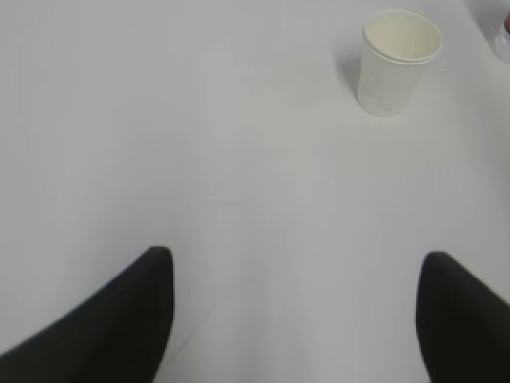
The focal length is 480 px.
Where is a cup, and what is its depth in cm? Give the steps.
Position in the image: (402, 39)
Endpoints: (361, 106), (416, 13)
Span in the image = sqrt((416 - 361)**2 + (106 - 13)**2) = 108 px
True span ~ 10.2 cm
Distance = focal length * true span / span in the image = 480 * 10.2 / 108 = 45.3 cm
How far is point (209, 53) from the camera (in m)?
0.538
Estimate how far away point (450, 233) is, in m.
0.401
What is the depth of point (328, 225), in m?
0.401
